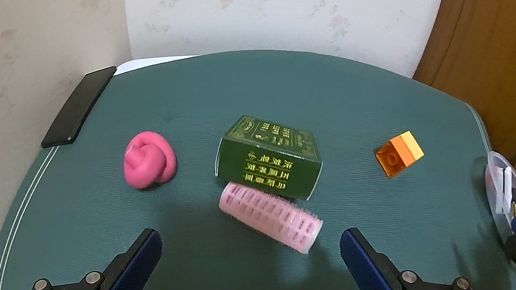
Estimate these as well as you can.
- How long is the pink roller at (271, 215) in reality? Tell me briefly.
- Best guess, 7 centimetres.
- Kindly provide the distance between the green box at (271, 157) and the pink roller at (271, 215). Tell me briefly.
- About 4 centimetres, straight-line.
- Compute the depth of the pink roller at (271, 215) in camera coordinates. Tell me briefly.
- I'd say 14 centimetres.
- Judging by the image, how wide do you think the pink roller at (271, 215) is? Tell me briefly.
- Roughly 3 centimetres.
